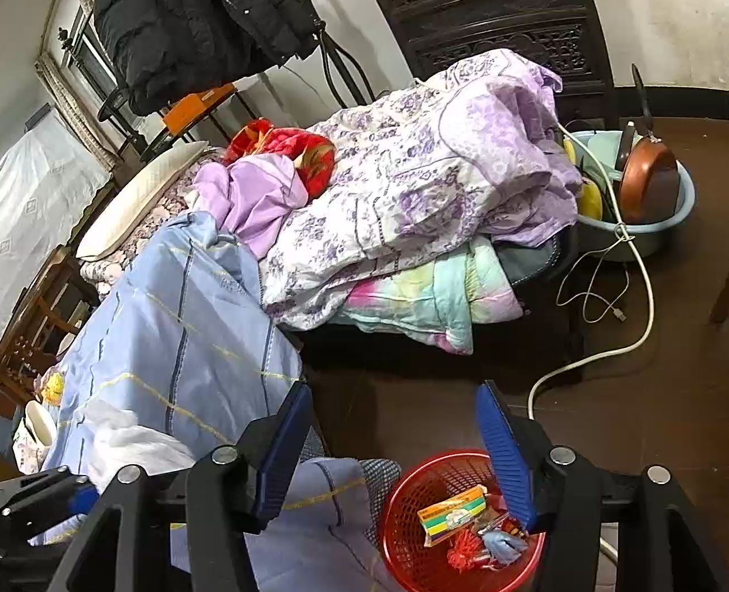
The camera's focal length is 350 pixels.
<question>Judging from the image, how far is the light blue striped bedsheet located at (180, 344) from the spot at (368, 465), in centimetres? Round it.</question>
<answer>Roughly 28 centimeters.</answer>
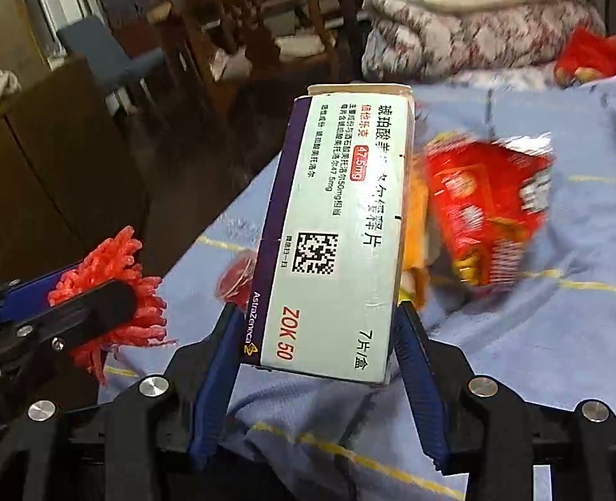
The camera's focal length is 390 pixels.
<question>Judging from the image, how far is the spot at (503, 212) from the medicine box located at (338, 245), in centimetres? Round it.</question>
<answer>Roughly 14 centimeters.</answer>
